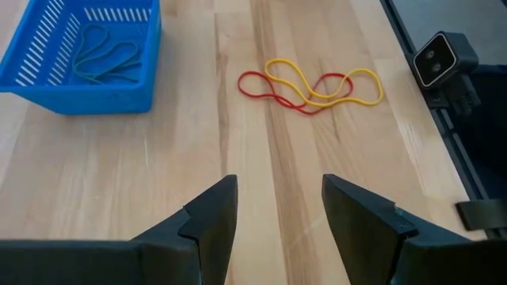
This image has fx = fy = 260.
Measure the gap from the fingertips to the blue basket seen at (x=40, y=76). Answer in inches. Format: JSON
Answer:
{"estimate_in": 10.0}
